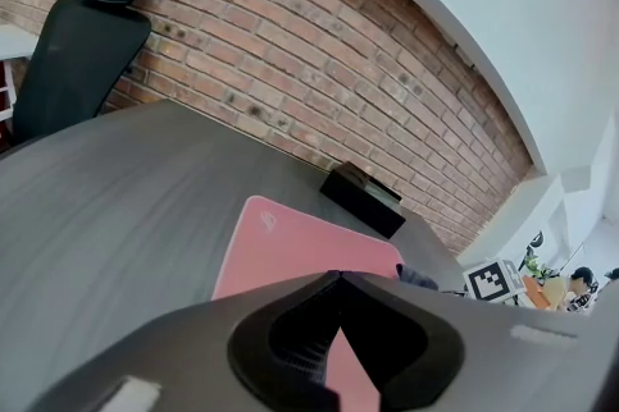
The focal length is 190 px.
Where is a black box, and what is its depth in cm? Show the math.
Position in the image: (359, 193)
Opposite edges: (330, 173), (402, 223)
Size in pixels = sqrt((402 - 330)^2 + (223 - 173)^2) = 88 px
Actual size: about 24.6 cm
Depth = focal length * actual size / size in pixels = 190 * 24.6 / 88 = 53.1 cm
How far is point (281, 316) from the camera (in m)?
0.060
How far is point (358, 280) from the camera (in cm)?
9.2
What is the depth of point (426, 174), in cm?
81.9
